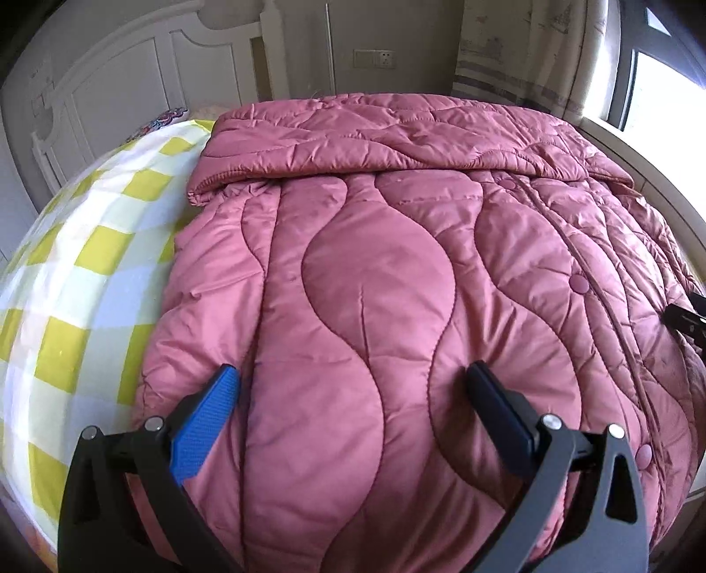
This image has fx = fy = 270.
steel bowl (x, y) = No steel bowl in view.
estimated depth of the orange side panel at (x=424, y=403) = Not in the image.
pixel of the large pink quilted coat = (x=375, y=273)
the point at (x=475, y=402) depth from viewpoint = 0.09 metres.
